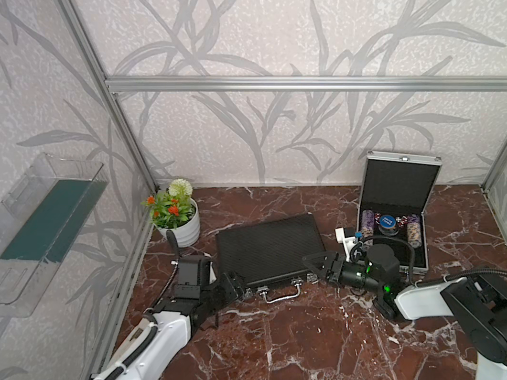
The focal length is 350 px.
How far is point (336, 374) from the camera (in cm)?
83.4
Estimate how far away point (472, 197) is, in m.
1.205
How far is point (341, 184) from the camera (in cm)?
125.7
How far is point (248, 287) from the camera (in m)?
0.919
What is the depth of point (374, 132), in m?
1.119
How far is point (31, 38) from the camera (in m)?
0.731
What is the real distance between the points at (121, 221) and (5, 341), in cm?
47.4
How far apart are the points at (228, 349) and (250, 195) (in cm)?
53.0
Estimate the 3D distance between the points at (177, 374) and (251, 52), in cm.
82.8
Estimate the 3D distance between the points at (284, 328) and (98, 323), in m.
0.515
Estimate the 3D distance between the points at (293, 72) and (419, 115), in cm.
40.3
